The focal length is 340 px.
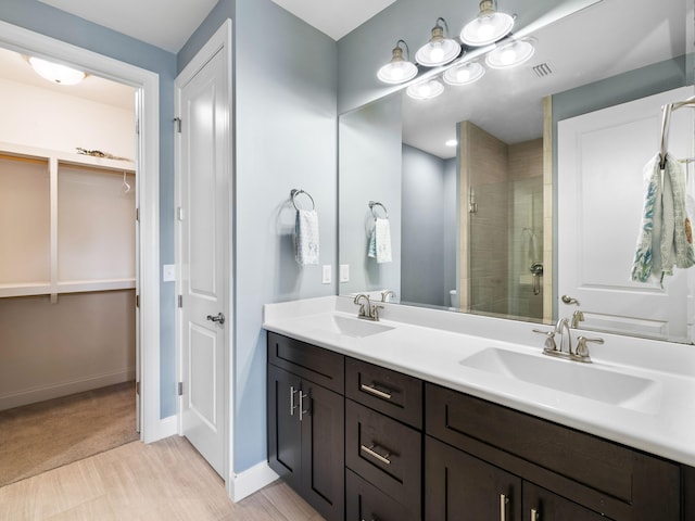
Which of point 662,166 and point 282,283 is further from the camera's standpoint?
point 282,283

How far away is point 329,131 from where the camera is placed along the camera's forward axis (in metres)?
2.14

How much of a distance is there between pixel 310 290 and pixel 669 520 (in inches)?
65.2

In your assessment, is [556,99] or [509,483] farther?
[556,99]

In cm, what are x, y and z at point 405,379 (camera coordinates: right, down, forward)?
(20, 40, 113)

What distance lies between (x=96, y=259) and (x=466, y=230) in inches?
127

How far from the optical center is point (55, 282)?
2.70 m

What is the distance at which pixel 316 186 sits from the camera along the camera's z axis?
2.06 metres

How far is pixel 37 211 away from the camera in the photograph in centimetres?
277

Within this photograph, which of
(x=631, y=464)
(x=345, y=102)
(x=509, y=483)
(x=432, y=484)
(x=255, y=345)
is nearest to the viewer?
(x=631, y=464)

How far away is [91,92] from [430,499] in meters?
3.73

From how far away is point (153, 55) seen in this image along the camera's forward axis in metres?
2.21

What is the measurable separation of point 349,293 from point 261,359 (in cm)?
67

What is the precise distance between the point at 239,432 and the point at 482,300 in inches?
54.4

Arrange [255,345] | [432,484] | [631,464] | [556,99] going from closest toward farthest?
[631,464]
[432,484]
[556,99]
[255,345]

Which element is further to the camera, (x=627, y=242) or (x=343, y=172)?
(x=343, y=172)

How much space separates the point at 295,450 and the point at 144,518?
758 millimetres

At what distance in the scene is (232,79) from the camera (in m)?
1.69

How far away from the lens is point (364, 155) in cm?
209

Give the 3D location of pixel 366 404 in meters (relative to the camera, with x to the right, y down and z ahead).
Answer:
(0.07, 0.55, 1.27)

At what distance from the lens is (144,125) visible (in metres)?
2.15

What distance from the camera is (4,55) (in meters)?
2.29

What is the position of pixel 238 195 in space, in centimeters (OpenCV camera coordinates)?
(-55, -32, 168)
